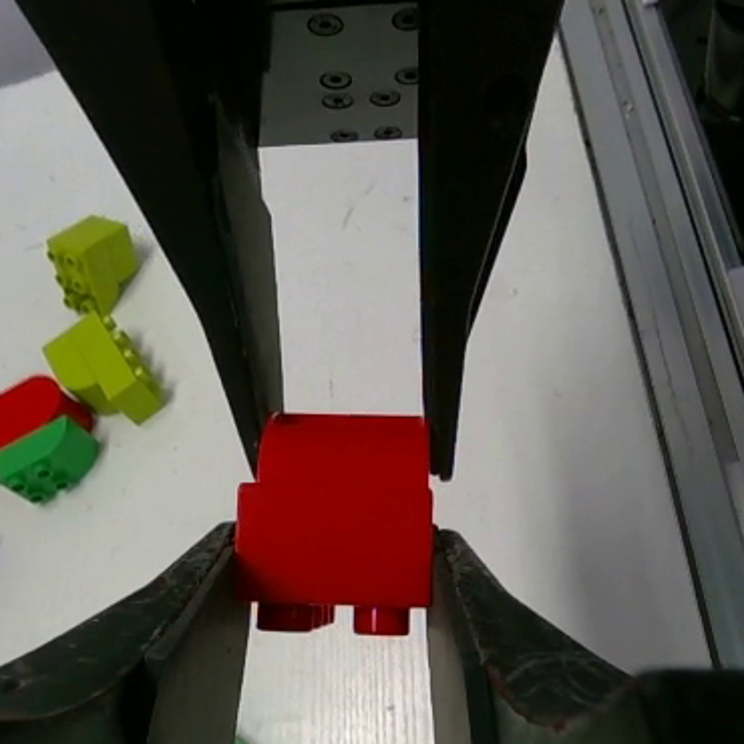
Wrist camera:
**Question:** If we moved the green lego at (53, 459) instead of the camera, which way sideways would it need to go to be horizontally centred in the photo?
[A] left
[B] right
**Answer:** B

**Question:** Assess: is the green lego at (53, 459) too wide for a finger spread of 20mm?
[A] Yes
[B] No
**Answer:** A

